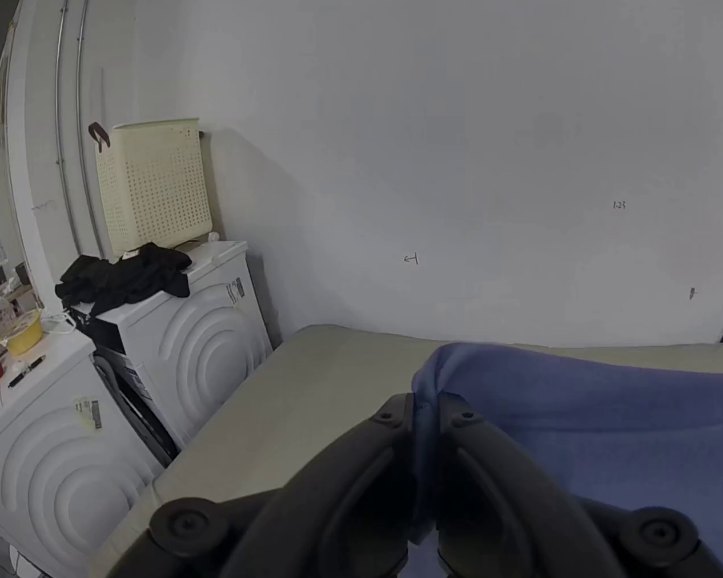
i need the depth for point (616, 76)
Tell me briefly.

The camera depth at point (616, 76) is 0.544 m.

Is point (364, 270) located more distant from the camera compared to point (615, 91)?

yep

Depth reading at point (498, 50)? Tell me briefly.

Point (498, 50) is at a depth of 0.655 m.

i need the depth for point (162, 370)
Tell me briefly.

The distance from the camera to point (162, 370) is 0.823 m.

